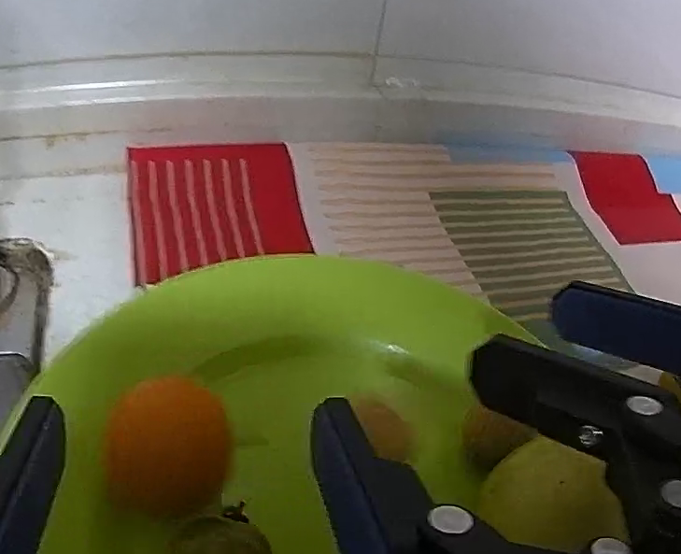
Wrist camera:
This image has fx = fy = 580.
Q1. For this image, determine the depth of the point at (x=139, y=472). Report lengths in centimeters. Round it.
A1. Depth: 15 cm.

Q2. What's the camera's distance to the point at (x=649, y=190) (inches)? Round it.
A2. It's about 16 in away.

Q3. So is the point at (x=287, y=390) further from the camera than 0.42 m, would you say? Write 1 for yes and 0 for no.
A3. 0

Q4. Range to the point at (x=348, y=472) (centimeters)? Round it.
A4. Around 10 cm.

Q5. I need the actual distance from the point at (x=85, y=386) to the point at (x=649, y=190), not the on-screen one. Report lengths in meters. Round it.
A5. Around 0.41 m.

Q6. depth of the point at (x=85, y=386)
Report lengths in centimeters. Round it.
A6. Approximately 17 cm.

